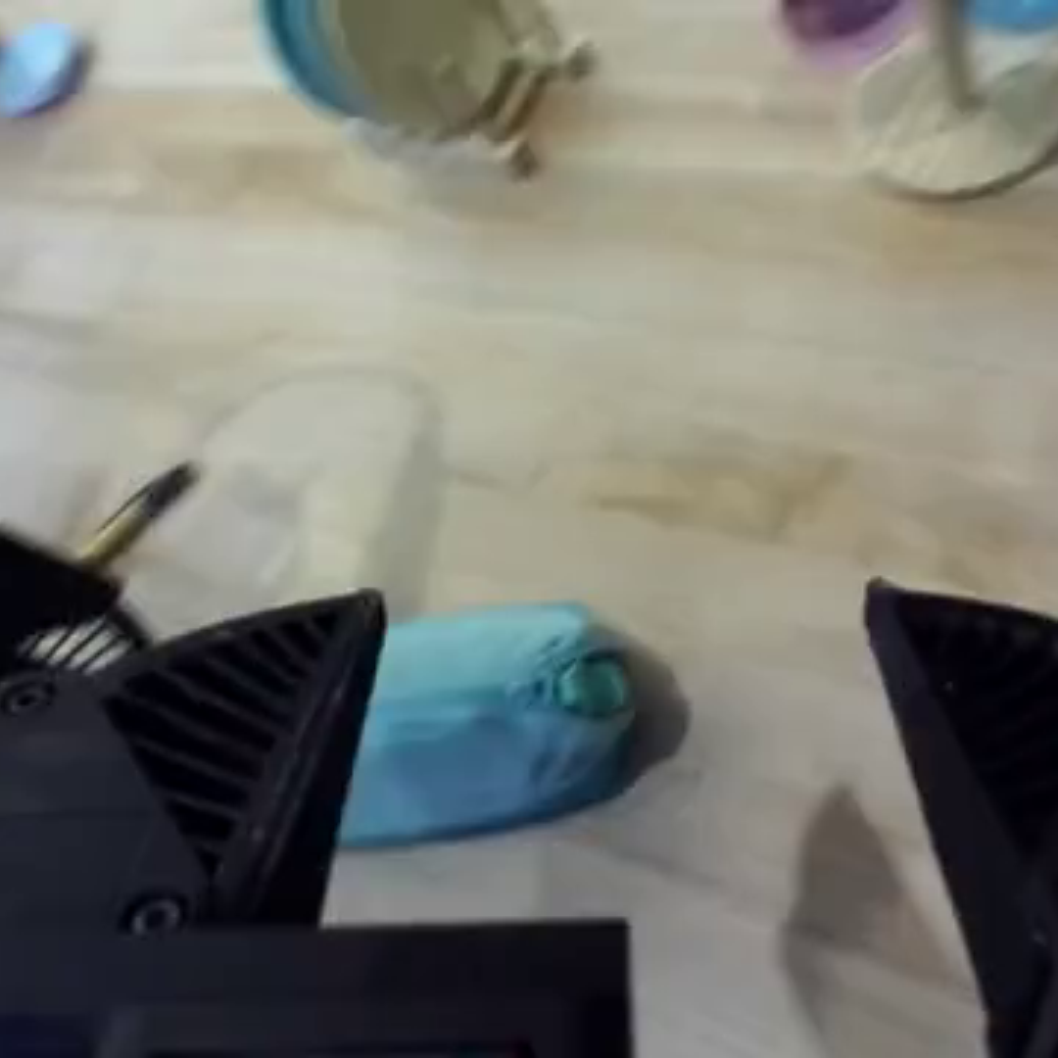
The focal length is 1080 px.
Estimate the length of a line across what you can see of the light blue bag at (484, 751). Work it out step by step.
Real size ≈ 8.4 cm
Edges: (466, 612), (495, 830)
Size in pixels = √((495 − 466)² + (830 − 612)²) = 220 px
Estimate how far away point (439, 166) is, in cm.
60.0
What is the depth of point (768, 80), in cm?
53.5
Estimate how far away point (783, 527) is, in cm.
43.8
